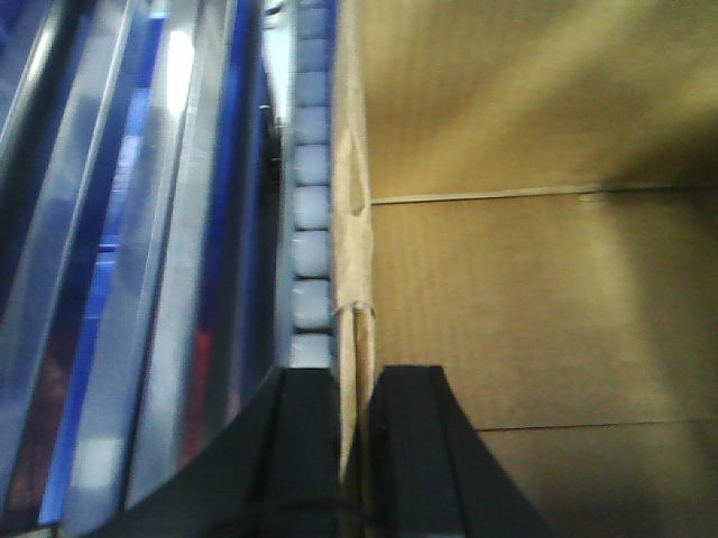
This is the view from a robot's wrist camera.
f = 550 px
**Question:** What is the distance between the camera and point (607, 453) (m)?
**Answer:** 0.287 m

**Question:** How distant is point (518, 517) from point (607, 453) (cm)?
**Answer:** 25.6 cm

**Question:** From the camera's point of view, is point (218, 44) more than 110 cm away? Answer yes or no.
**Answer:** No

